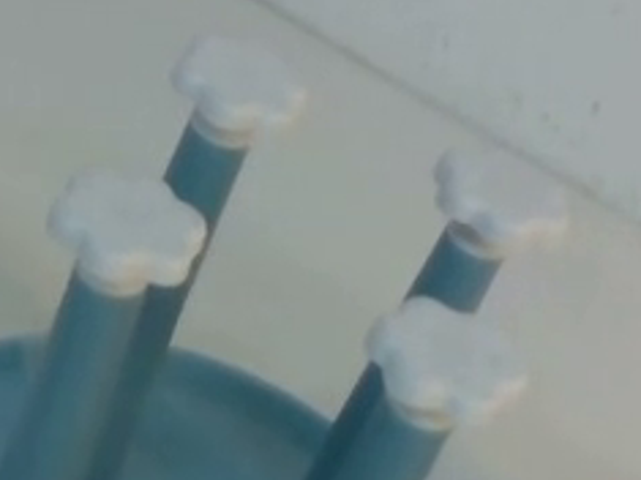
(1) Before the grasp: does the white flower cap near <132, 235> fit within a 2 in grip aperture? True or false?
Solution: true
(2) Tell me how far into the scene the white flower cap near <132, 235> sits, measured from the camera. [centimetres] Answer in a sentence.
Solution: The white flower cap near <132, 235> appears at a camera distance of 32.6 cm.
